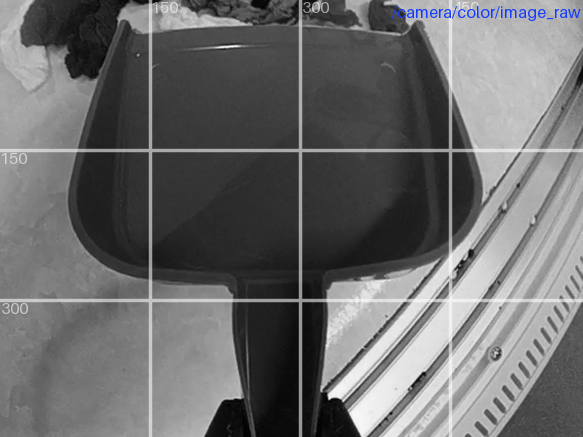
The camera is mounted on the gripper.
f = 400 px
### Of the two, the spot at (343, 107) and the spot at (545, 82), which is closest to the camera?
Weighing the spot at (343, 107) against the spot at (545, 82) for camera distance, the nearer is the spot at (343, 107).

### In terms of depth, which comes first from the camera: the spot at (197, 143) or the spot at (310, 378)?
Looking at the spot at (197, 143) and the spot at (310, 378), what sits nearer the lens is the spot at (310, 378).

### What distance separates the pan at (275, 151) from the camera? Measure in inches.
The distance from the camera to the pan at (275, 151) comes out to 5.1 inches.

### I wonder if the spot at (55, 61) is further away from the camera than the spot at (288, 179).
Yes.

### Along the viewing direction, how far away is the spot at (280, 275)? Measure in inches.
The z-distance from the camera to the spot at (280, 275) is 3.4 inches.

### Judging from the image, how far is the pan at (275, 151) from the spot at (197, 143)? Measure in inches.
The distance from the pan at (275, 151) to the spot at (197, 143) is 1.0 inches.

